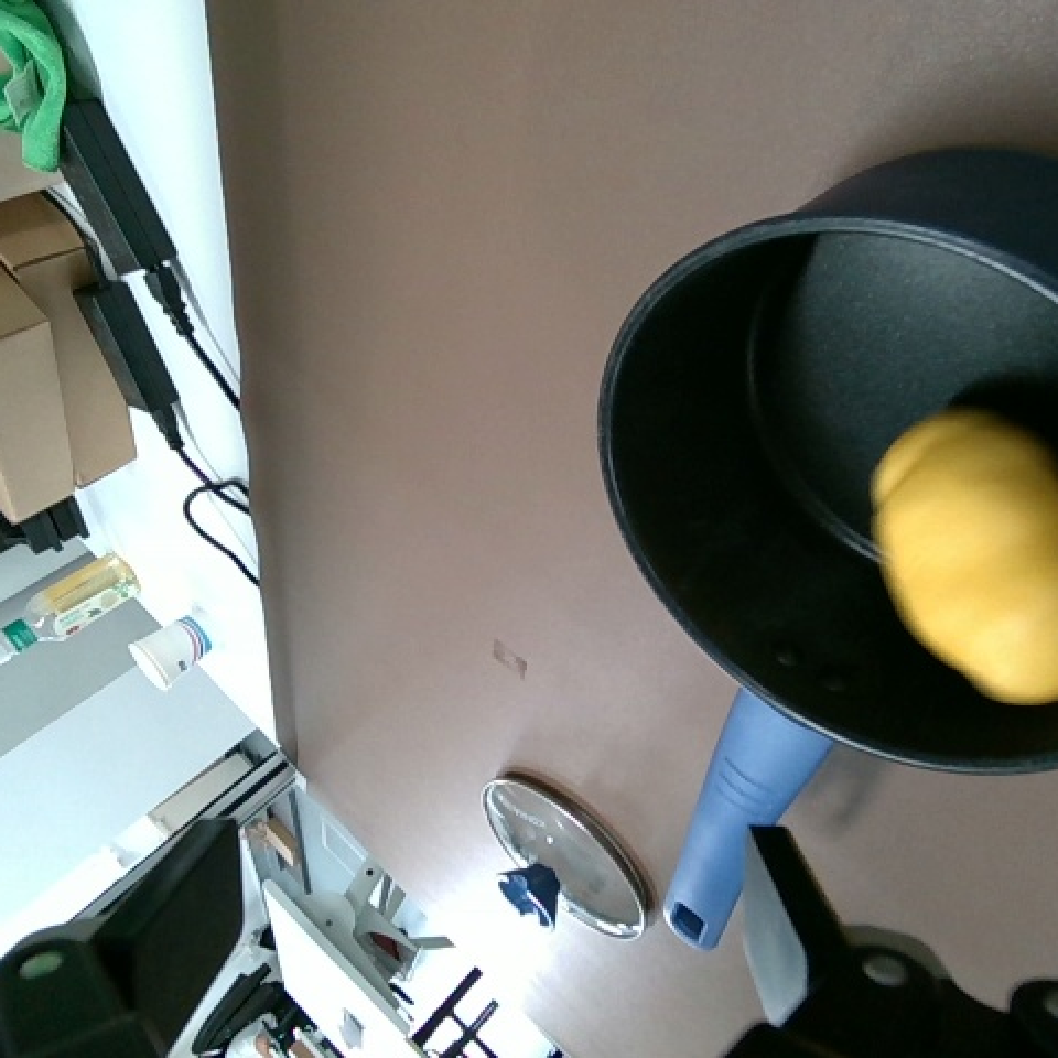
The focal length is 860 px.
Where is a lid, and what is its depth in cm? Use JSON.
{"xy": [538, 825], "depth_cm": 69.5}
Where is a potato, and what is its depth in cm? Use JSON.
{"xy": [999, 571], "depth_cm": 23.9}
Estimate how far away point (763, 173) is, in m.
0.284
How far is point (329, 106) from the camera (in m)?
0.410
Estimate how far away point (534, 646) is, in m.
0.555
